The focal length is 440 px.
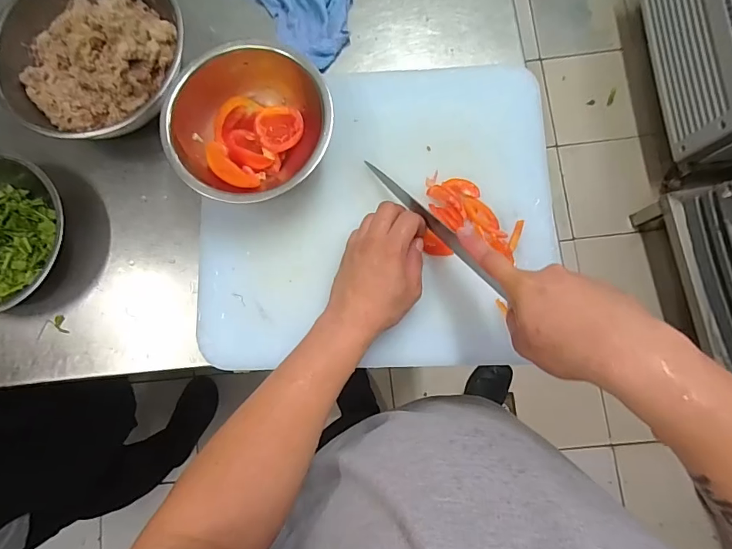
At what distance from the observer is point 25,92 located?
0.483 meters

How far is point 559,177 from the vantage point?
140.5 centimetres

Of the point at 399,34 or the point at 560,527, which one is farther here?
the point at 399,34

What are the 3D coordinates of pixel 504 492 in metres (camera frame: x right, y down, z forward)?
(0.090, 0.143, 0.295)

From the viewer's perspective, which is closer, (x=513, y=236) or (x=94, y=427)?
(x=513, y=236)

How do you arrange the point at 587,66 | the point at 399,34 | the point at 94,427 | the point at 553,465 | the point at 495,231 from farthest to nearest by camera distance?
the point at 587,66 > the point at 94,427 > the point at 399,34 > the point at 495,231 > the point at 553,465

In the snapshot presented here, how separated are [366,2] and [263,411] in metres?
0.517

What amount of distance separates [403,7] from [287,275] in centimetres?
37.7

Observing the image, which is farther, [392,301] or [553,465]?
[392,301]

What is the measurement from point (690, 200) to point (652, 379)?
1131 mm

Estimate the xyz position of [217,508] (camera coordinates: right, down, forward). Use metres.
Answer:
(-0.102, 0.159, 0.291)

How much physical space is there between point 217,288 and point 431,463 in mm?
290

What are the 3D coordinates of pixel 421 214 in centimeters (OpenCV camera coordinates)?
(5.7, -6.2, 46.2)

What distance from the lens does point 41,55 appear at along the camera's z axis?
1.564 ft

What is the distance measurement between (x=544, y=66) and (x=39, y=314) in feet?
4.915

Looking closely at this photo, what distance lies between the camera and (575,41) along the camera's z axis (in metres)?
1.656

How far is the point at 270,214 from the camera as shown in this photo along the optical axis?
1.583ft

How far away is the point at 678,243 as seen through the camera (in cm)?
123.0

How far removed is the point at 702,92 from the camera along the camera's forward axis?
113.0cm

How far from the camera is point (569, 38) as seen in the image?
166.4cm

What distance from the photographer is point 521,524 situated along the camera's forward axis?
0.862 ft

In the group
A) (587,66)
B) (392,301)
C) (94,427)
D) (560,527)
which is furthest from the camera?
(587,66)

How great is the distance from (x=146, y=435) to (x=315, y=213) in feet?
3.186
